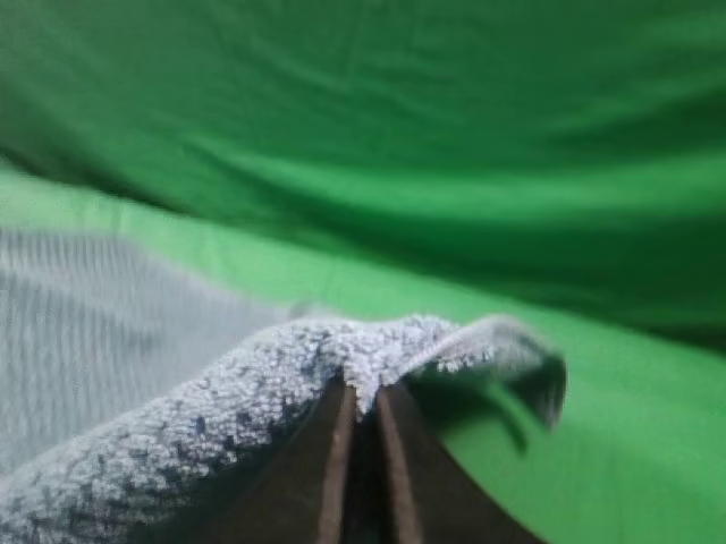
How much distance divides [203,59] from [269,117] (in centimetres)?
6.4

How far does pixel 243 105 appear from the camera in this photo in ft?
1.488

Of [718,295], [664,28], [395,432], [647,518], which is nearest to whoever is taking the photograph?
[395,432]

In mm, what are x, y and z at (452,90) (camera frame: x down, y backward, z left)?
(-111, -371, -59)

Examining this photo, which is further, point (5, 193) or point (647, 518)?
point (5, 193)

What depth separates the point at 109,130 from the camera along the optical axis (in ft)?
1.740

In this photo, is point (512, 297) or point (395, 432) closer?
point (395, 432)

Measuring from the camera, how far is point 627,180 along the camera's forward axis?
37.3 centimetres

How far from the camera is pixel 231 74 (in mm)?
430

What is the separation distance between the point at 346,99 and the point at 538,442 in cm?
27.8

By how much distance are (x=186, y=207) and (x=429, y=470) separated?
497 mm

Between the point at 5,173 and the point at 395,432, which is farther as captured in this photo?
the point at 5,173

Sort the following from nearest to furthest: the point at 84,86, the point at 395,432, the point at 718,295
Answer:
1. the point at 395,432
2. the point at 718,295
3. the point at 84,86

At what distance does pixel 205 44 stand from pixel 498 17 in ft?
0.710

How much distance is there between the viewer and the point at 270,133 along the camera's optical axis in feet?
1.533

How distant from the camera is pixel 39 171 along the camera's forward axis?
0.586 metres

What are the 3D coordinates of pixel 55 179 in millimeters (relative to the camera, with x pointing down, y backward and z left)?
(-80, -577, 315)

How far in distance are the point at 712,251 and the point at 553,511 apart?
0.694 ft

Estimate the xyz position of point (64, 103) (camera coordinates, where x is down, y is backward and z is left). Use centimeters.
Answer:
(-14.3, -52.3, 27.7)

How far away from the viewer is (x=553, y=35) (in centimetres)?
31.7

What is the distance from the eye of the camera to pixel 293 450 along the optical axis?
8.7 cm

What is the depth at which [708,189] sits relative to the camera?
0.357 m

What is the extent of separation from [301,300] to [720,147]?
12.30 inches
